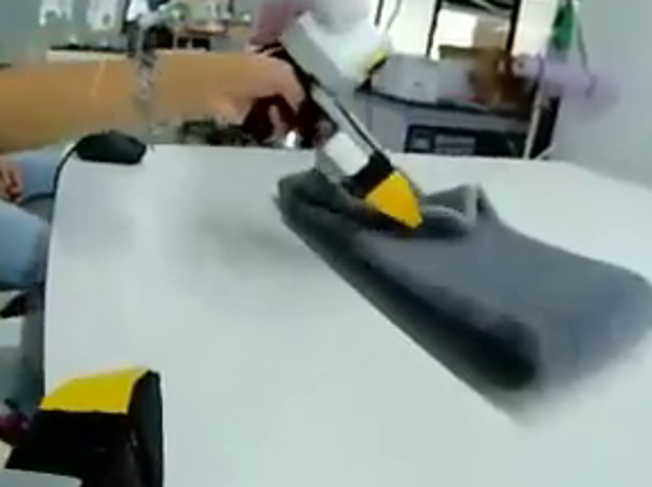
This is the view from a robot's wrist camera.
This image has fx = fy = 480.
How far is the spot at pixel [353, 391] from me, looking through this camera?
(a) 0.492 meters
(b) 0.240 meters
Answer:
b
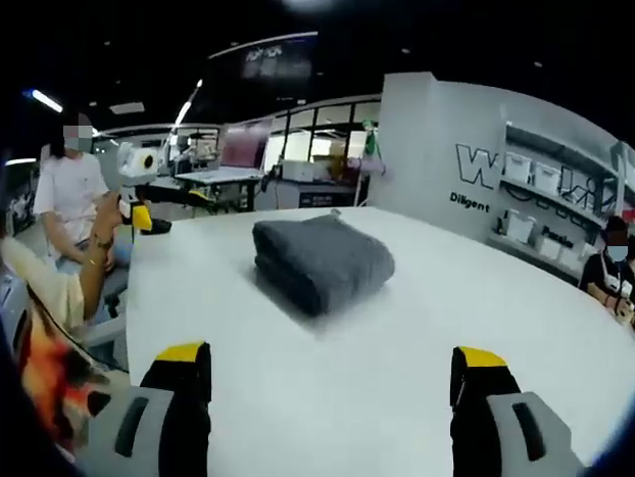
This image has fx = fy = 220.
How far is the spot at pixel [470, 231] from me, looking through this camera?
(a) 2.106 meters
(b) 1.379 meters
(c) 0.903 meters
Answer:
a
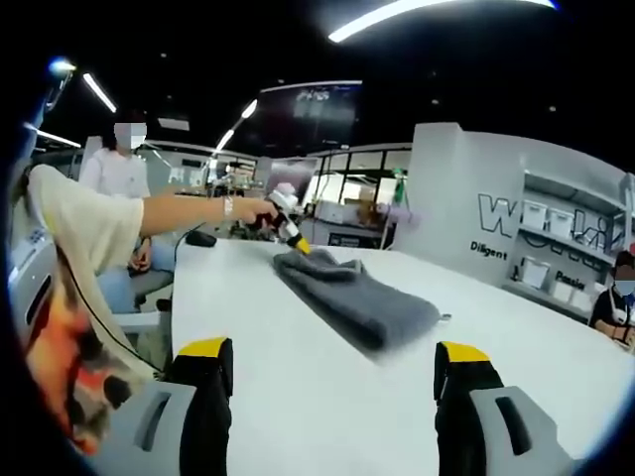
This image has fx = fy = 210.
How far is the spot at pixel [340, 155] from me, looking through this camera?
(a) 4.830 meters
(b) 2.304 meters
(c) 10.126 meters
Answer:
a
